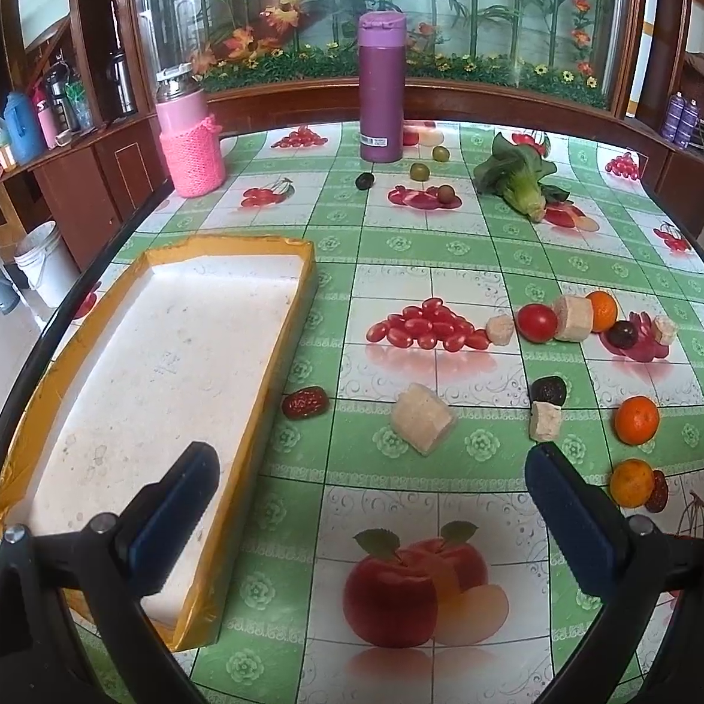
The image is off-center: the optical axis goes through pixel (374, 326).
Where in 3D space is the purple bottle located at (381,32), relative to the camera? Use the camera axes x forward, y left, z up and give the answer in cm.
(33.5, -1.3, 37.4)
